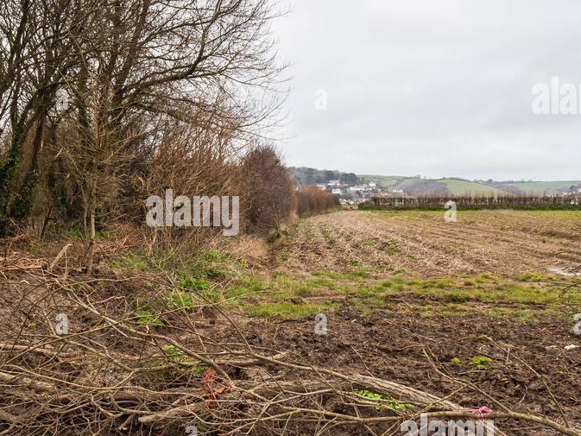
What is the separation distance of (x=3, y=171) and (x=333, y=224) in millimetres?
33728

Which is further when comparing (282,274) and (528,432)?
(282,274)

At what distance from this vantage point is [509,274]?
17784mm

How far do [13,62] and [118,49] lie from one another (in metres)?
3.17

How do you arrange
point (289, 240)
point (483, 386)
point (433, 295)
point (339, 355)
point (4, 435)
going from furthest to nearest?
point (289, 240) > point (433, 295) > point (339, 355) > point (483, 386) > point (4, 435)

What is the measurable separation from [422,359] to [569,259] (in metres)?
16.2

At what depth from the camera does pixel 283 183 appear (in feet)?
149

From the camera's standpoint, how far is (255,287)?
15363 millimetres

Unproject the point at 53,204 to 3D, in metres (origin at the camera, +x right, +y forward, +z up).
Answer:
(-7.87, 20.89, 0.48)

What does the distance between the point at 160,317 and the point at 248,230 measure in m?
20.7

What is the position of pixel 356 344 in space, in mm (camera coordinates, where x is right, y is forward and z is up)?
(869, 8920, -1713)

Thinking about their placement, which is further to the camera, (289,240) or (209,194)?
(289,240)

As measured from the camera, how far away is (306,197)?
75.4m

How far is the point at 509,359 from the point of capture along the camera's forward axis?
26.5 feet

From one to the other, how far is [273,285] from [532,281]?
6.10m

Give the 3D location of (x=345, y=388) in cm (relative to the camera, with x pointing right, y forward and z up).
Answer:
(44, 541, -140)

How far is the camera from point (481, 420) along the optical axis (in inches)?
197

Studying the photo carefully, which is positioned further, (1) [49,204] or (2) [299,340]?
(1) [49,204]

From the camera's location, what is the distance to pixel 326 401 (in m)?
5.49

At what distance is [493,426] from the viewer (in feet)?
16.4

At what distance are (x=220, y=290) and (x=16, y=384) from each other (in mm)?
7984

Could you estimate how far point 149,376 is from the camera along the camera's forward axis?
19.6 ft

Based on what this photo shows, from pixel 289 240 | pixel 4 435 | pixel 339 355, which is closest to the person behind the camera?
pixel 4 435
